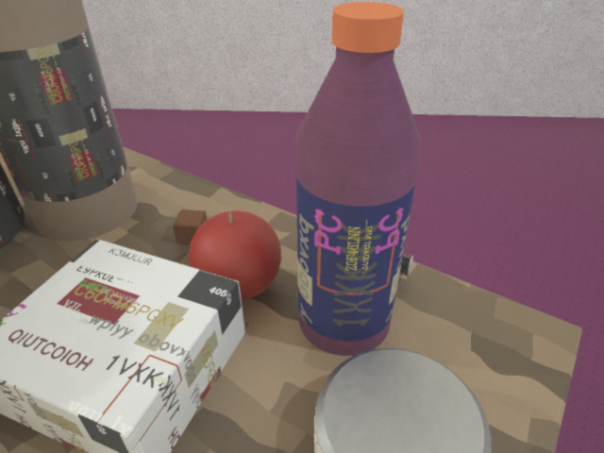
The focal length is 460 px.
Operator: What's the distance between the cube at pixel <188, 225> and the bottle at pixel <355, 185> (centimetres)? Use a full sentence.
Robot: The actual distance between the cube at pixel <188, 225> and the bottle at pixel <355, 185> is close to 19.3 centimetres.
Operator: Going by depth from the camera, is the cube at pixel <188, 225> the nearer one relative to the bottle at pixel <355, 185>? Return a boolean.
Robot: False
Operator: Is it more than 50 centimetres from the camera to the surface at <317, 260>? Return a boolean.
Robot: False
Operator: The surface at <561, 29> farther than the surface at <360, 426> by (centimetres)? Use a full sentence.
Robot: The additional distance from the camera to the surface at <561, 29>, beyond the surface at <360, 426>, is 220.5 centimetres.
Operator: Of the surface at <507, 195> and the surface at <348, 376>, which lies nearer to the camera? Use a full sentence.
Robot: From the camera's viewpoint, the closer of the surface at <507, 195> and the surface at <348, 376> is the surface at <348, 376>.
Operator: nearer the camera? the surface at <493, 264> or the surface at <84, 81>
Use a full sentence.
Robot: Between the surface at <493, 264> and the surface at <84, 81>, the one more in the foreground is the surface at <84, 81>.
